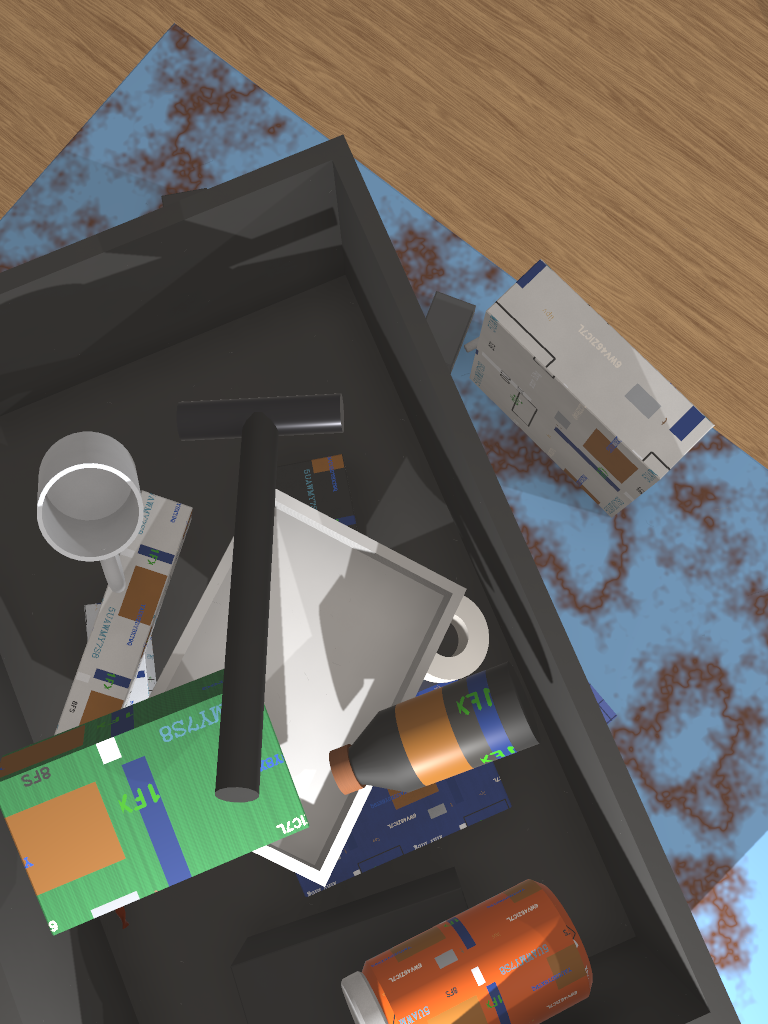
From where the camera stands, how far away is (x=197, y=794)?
71.1 cm

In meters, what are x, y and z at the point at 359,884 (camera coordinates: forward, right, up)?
(0.918, -0.019, -0.287)

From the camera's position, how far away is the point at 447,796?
0.866 m

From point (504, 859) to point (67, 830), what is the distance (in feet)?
1.203

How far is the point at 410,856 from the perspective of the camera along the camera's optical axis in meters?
0.921

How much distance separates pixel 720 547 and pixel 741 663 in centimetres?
9.3

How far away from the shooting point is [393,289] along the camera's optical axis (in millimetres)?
763

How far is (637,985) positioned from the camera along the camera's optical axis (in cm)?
79.8

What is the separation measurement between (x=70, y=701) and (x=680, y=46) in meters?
1.473

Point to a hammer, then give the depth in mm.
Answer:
[251,561], 731 mm

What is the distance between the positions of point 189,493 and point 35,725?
219mm

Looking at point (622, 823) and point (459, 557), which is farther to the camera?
point (459, 557)

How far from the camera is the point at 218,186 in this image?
774 millimetres

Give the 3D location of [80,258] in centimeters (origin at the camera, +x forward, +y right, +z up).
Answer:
(76.7, -19.5, 16.3)

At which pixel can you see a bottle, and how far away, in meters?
[439, 734], 0.743 meters

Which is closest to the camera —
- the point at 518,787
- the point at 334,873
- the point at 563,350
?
the point at 563,350

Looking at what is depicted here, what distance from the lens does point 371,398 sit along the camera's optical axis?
3.198ft

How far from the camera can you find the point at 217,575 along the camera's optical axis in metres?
0.793

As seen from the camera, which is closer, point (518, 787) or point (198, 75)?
point (518, 787)
